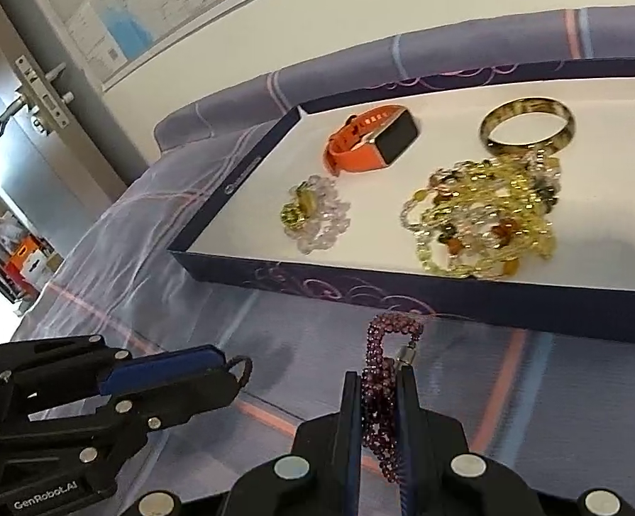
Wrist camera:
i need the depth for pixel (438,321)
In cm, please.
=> Looks like 18.6 cm.
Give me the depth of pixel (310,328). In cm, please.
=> It's about 22.4 cm away.
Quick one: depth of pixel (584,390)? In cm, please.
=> I'd say 12.9 cm.
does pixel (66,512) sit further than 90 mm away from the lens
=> Yes.
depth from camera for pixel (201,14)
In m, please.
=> Its depth is about 0.483 m.
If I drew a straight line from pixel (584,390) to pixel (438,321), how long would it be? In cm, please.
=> About 7.2 cm, straight-line.
